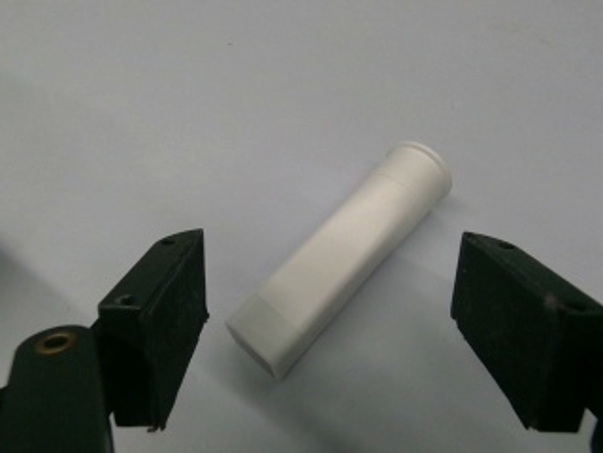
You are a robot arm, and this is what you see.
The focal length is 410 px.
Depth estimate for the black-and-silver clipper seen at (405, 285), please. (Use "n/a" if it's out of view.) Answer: n/a
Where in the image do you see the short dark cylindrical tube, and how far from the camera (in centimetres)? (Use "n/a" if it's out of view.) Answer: n/a
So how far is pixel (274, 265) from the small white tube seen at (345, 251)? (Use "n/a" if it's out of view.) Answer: Looks like 3.2 cm.
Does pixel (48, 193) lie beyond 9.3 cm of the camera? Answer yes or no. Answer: Yes.
